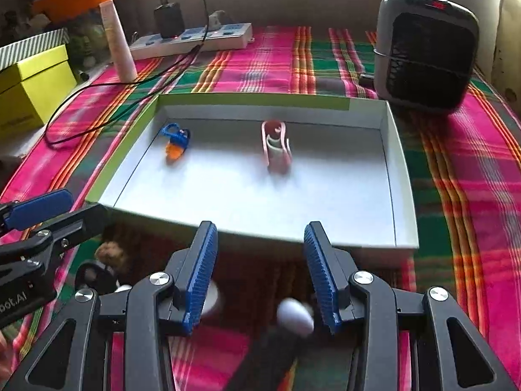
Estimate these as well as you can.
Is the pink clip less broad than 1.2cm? no
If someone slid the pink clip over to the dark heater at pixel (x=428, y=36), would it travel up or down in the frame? up
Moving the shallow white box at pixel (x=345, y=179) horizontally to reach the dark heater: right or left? right
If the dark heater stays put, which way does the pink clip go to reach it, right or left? right
